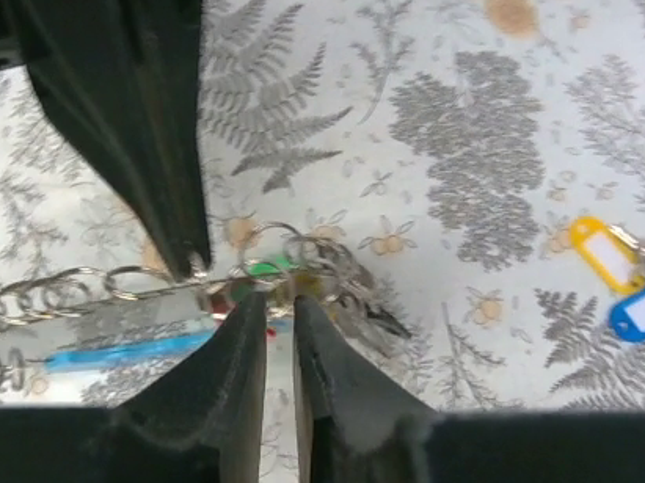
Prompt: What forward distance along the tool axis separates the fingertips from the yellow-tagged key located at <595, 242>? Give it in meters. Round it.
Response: 0.13

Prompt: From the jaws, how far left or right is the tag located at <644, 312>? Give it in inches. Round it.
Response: right by 8

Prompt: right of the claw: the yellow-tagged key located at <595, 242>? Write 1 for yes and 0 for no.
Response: 1

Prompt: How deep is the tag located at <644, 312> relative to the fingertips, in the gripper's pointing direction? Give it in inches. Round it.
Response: 4

